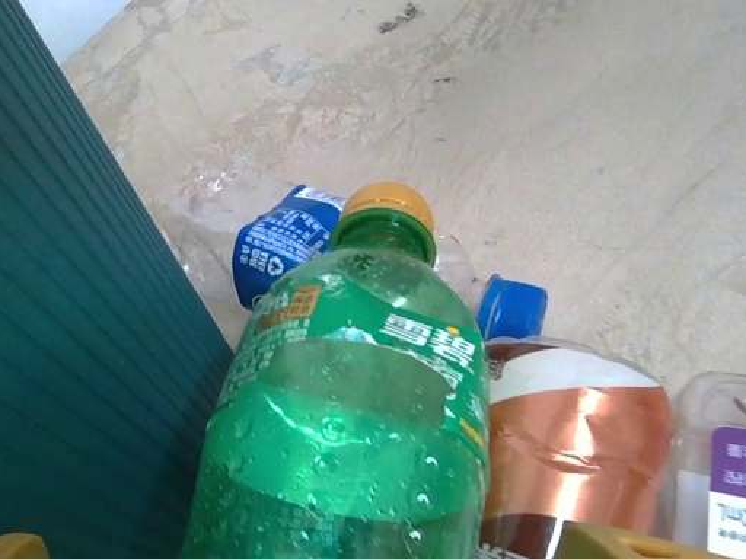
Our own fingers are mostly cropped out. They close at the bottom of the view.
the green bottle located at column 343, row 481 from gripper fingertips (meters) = 0.014
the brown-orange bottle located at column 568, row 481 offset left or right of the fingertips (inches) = right 2.5
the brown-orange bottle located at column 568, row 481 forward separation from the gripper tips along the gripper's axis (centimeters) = 3.5
